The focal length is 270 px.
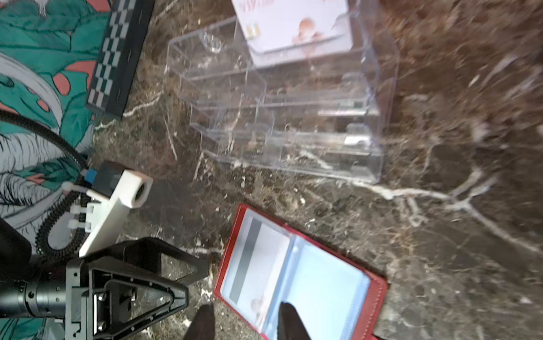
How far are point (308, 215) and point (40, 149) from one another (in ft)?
2.128

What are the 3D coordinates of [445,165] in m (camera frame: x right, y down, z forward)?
(0.124, -0.003, 0.209)

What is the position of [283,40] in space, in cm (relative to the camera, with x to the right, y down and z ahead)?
(0.8, -9.4, 20.7)

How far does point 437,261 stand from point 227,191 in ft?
0.701

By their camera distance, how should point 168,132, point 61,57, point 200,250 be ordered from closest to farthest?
point 200,250
point 168,132
point 61,57

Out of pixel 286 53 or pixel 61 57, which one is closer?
pixel 286 53

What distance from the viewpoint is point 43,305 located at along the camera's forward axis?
0.221 metres

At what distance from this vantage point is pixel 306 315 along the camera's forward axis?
24.0 cm

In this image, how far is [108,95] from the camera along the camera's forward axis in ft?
1.619

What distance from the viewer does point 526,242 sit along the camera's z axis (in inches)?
7.12

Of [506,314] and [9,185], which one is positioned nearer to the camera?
[506,314]

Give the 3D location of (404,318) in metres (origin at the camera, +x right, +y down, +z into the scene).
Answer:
(0.095, 0.101, 0.209)

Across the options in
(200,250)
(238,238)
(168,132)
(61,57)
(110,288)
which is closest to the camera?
(110,288)

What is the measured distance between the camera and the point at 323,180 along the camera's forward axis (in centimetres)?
25.9

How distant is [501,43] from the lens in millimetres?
201

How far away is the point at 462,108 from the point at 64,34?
0.768 metres

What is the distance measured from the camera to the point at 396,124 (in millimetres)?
231

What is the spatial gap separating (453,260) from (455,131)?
0.084 m

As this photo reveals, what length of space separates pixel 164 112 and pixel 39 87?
1.209 feet

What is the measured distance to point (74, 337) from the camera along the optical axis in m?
0.199

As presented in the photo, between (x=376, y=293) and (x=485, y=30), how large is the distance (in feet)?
0.643

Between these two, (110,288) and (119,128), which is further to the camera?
(119,128)

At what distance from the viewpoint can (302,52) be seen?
20.5cm
